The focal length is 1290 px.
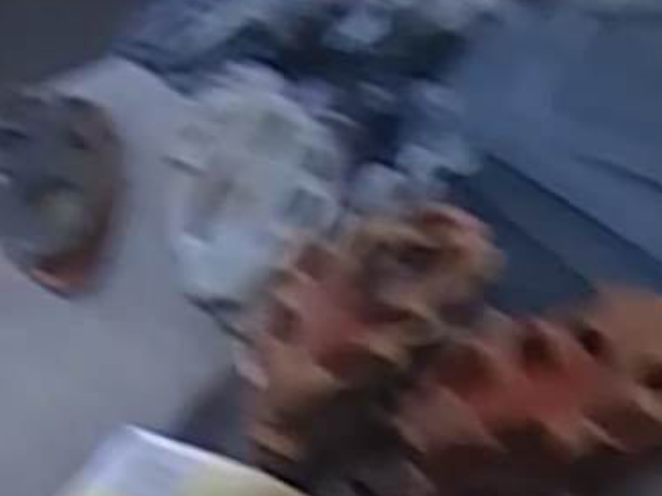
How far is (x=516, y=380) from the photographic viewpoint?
0.832m

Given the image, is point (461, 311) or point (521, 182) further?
point (521, 182)

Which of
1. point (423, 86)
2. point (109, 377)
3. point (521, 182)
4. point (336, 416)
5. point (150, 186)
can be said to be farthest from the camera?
point (423, 86)

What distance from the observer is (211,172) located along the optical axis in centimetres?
108.5

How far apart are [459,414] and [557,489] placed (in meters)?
0.094

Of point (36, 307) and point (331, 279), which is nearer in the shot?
point (331, 279)

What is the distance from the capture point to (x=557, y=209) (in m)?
1.631

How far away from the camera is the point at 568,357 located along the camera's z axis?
0.845 m

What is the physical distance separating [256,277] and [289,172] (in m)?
0.139

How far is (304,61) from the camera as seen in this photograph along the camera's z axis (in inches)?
85.59

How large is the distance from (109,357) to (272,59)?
1374 mm

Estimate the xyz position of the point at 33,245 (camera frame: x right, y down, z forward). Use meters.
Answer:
(-0.235, -0.002, 1.013)

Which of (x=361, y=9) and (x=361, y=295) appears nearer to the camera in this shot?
(x=361, y=295)

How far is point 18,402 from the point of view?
937 millimetres

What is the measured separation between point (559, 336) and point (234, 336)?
0.823 ft

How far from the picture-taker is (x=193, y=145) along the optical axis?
109.5cm

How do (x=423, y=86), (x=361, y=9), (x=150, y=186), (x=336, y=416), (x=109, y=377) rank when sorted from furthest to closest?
(x=361, y=9) > (x=423, y=86) > (x=150, y=186) > (x=109, y=377) > (x=336, y=416)

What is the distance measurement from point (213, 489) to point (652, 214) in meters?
0.849

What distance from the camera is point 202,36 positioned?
8.000 feet

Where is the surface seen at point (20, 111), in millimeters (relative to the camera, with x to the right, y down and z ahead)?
(-276, -121, 1134)

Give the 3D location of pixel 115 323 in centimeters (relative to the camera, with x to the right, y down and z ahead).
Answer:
(-16.7, 5.9, 99.9)

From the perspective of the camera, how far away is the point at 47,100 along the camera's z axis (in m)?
1.137

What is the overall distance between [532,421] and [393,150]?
4.193 ft
